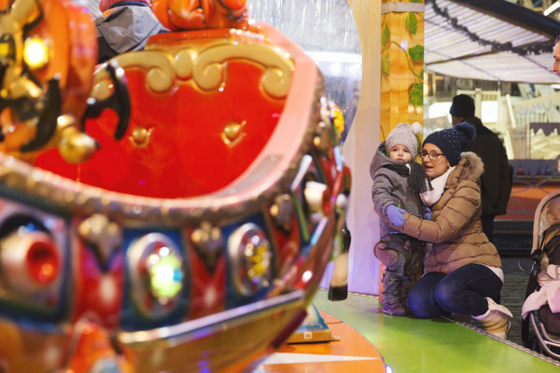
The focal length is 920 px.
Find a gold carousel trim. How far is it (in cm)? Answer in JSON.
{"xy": [202, 68], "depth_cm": 270.0}
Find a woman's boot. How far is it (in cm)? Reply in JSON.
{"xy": [496, 319], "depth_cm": 452.6}
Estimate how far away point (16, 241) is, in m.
2.153
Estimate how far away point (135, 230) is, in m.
2.235
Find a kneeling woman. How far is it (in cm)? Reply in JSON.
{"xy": [455, 237], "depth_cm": 477.1}
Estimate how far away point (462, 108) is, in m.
5.601
